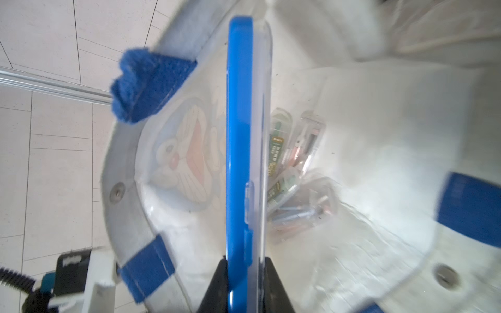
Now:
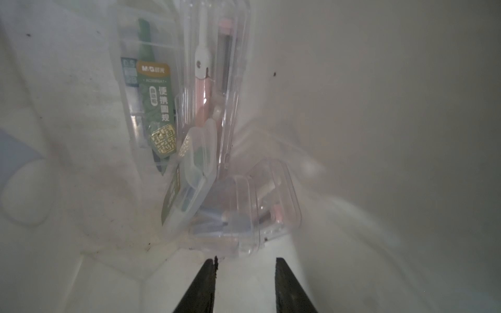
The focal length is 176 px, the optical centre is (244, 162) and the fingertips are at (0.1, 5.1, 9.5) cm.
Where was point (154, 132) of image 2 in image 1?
[267, 164]
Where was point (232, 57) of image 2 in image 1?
[315, 142]
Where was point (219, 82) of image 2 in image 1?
[305, 150]
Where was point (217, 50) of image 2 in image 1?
[308, 138]
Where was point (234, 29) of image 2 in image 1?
[319, 134]
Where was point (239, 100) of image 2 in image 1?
[313, 158]
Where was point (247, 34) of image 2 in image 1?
[323, 134]
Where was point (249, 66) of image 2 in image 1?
[321, 147]
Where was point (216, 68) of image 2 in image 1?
[305, 145]
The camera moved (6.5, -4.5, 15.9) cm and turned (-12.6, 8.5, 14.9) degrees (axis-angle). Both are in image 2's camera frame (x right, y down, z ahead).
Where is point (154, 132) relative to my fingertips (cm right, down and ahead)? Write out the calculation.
In image 1: (267, 164)
Lens distortion: small
Without the rotation = (267, 164) rotated by (12.6, -8.5, -14.9) degrees = (236, 123)
Shift in x = 236 − 154 = 82 px
Pixels from centre = 236 − 244 = -8 px
Depth = (focal length × move right − pixels from centre × move ahead) ÷ shift = (176 × 6.5 − (-8) × 15.9) ÷ 82 = (1144 − (-127.2)) ÷ 82 = 1271.2 ÷ 82 = 15.5 cm
Right of the camera = (x − centre x) × depth ÷ focal length = (154 − 244) × 15.5 ÷ 176 = -7.9 cm
Down from the camera = (y − centre y) × depth ÷ focal length = (132 − 162) × 15.5 ÷ 176 = -2.6 cm
From the fingertips = (right, down, depth) − fingertips = (-7.9, -2.6, 15.5) − (0.1, 5.1, 9.5) = (-8.0, -7.7, 6.0) cm
Between the fingers? no
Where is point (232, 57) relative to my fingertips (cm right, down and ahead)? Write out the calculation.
In image 1: (315, 142)
Lens distortion: small
Without the rotation = (315, 142) rotated by (12.6, -8.5, -14.9) degrees = (277, 88)
Shift in x = 277 − 232 = 45 px
Pixels from centre = 277 − 244 = 33 px
Depth = (focal length × move right − pixels from centre × move ahead) ÷ shift = (176 × 6.5 − 33 × 15.9) ÷ 45 = (1144 − 524.7) ÷ 45 = 619.3 ÷ 45 = 13.8 cm
Right of the camera ≈ -1.0 cm
Down from the camera ≈ -7.8 cm
From the fingertips = (right, down, depth) − fingertips = (-1.0, -7.8, 13.8) − (0.1, 5.1, 9.5) = (-1.1, -12.9, 4.3) cm
Between the fingers? no
